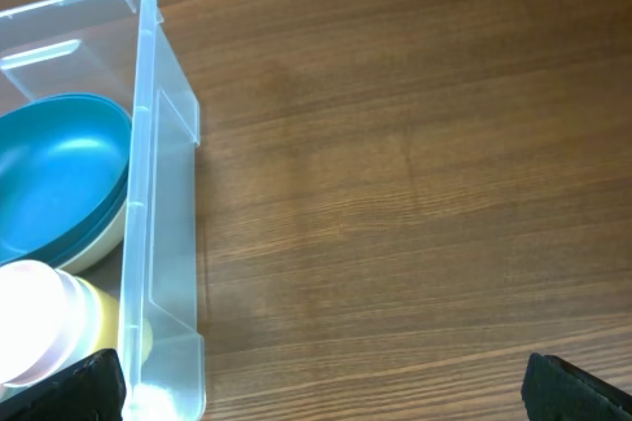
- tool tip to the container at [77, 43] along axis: 363 mm
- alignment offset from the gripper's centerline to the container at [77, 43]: 252 mm left and 57 mm up
